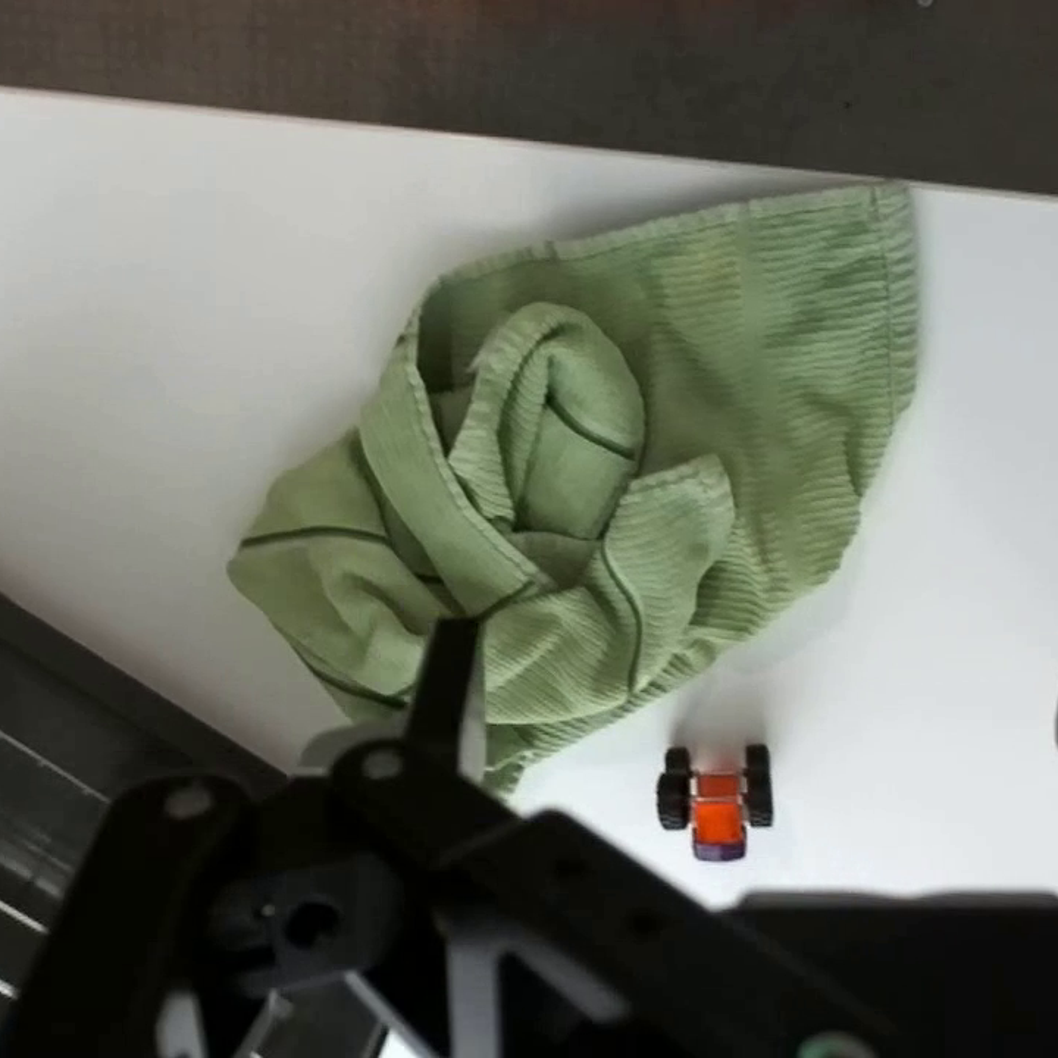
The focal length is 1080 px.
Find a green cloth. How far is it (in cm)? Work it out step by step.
Position in the image: (591, 482)
Edge pixels: (478, 263), (752, 632)
Span in the image = √((752 - 478)² + (632 - 263)²) = 460 px
True span ≈ 20.8 cm
Depth = focal length · true span / span in the image = 1080 · 20.8 / 460 = 48.8 cm
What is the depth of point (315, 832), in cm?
11.2
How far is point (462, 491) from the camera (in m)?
0.461
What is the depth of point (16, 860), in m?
0.434
